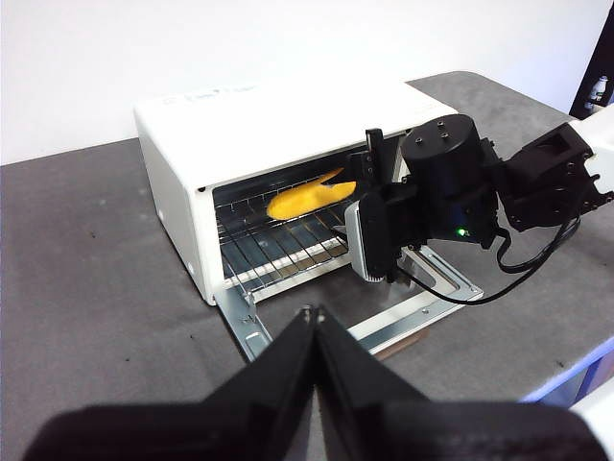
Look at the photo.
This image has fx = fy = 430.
[request] Who is nearer to the camera, the point at 387,201 or the corn seen at 307,198?
[reply] The point at 387,201 is the nearer one.
[request] Could you estimate how far the point at 60,242 is from the camera (m)?
[reply] 0.629 meters or so.
[request] the depth at the table seen at 87,268 (m)?
[reply] Roughly 0.592 meters from the viewpoint.
[request] Out of the point at 445,90 and the point at 492,392, which is closer in?
[reply] The point at 492,392 sits closer.
[request] How far does the camera sit from the open oven seen at 181,163 (m)?
[reply] Maybe 0.435 meters.
[request] For my depth test, please say which of the point at 211,147 and the point at 413,430 is the farther object.
[reply] The point at 211,147 is the more distant one.
